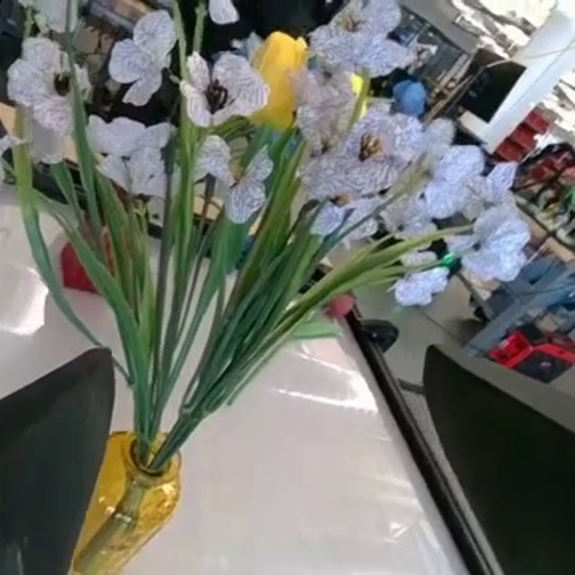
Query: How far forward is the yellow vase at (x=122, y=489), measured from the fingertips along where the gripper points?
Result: 12.5 centimetres.
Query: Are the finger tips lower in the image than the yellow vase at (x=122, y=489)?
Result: No.
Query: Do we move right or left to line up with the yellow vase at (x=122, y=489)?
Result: Left.
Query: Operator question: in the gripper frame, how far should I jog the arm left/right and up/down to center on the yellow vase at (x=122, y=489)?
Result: Left: 5.9 centimetres, down: 14.5 centimetres.
